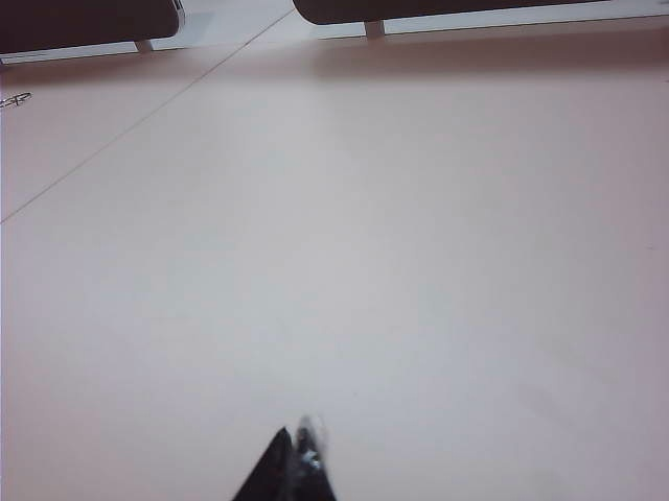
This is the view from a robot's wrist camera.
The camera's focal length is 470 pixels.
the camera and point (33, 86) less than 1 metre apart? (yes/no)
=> yes
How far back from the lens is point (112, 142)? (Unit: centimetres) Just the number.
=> 50.9
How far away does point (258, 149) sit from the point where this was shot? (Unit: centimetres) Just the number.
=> 42.9
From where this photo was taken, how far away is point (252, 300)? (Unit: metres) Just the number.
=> 0.283
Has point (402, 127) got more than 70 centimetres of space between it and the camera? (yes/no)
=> no
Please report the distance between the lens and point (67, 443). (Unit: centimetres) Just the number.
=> 23.3
